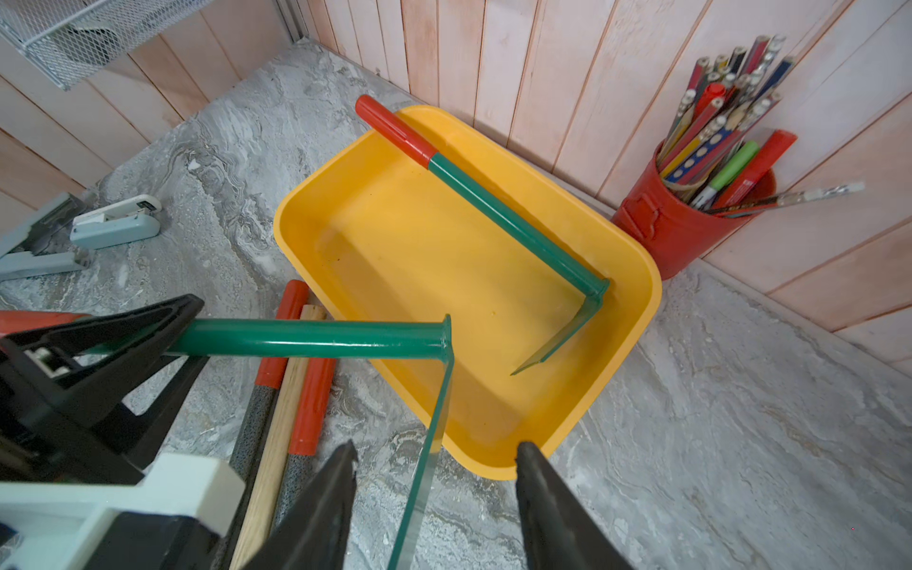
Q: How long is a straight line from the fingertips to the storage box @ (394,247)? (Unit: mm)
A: 331 millimetres, roughly.
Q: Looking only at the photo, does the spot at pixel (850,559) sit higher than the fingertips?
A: No.
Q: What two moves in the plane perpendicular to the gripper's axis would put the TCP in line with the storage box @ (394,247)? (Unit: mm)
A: It's 58 millimetres left and 59 millimetres down in the gripper's frame.
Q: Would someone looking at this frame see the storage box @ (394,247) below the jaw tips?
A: No.
